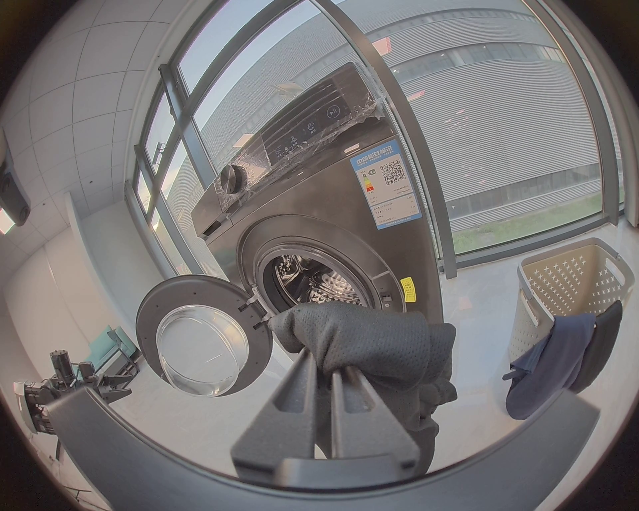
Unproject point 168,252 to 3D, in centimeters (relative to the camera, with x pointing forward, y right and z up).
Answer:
(269.9, -294.5, 3.3)

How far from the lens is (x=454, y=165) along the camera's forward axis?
0.720 meters

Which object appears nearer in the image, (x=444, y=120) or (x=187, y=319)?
(x=187, y=319)

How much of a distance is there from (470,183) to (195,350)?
1.427 meters

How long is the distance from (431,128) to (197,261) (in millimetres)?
3168

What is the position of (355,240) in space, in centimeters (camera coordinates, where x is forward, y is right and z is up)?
(28.6, 5.8, 2.3)

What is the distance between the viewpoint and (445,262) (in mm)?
838

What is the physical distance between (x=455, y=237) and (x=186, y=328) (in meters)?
1.350

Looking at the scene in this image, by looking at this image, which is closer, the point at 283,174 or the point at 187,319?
the point at 283,174

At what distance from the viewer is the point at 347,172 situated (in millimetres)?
232

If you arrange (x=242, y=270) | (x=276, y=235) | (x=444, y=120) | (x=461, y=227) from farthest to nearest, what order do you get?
(x=461, y=227)
(x=444, y=120)
(x=242, y=270)
(x=276, y=235)

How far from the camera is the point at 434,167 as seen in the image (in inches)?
25.78

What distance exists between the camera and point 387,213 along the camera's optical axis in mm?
237

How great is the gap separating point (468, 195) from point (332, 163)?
983 millimetres

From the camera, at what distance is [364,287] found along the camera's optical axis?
0.330m

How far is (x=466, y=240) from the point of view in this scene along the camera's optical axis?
2.831ft

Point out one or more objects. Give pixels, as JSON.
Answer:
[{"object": "blue garment", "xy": [553, 359]}]

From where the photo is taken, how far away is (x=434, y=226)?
801mm
